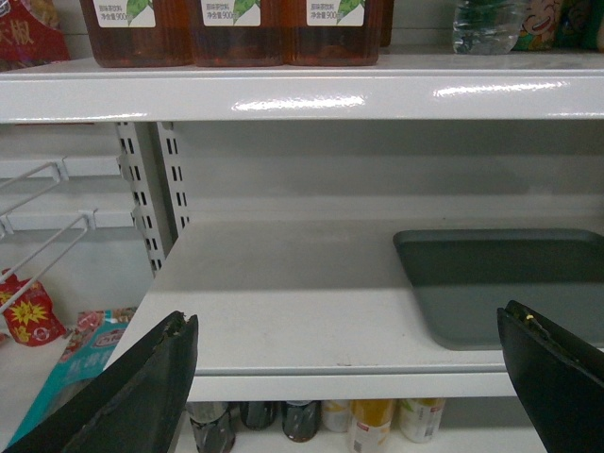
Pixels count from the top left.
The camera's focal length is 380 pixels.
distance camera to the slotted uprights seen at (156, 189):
67.4 centimetres
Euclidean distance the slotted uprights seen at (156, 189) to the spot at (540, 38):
60.5 centimetres
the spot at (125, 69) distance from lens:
26.6 centimetres
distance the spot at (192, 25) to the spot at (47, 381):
66.6 centimetres
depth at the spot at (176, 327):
9.2 centimetres
